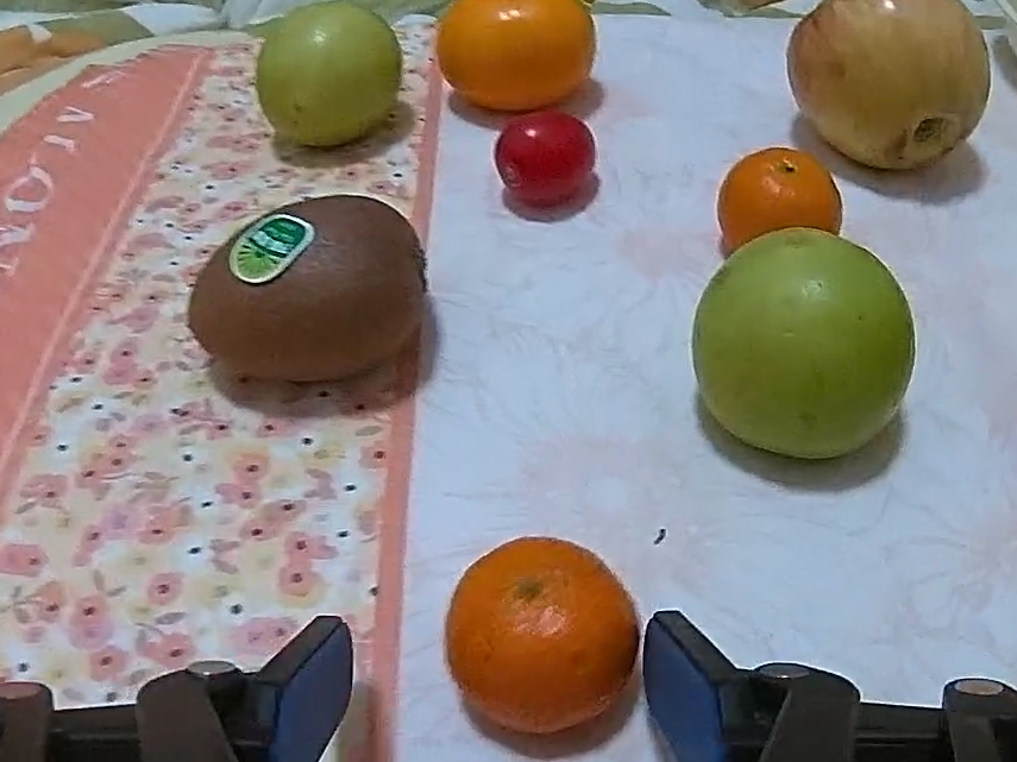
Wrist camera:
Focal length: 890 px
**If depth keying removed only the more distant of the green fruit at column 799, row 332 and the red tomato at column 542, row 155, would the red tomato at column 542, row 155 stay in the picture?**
No.

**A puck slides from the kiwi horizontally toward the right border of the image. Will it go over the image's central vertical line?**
Yes.

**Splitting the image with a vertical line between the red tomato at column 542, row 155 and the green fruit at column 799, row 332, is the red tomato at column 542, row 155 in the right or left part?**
Left.

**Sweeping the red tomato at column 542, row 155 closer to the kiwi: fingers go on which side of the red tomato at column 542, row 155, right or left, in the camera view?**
Right.

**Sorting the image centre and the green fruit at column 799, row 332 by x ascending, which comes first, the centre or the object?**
The centre.

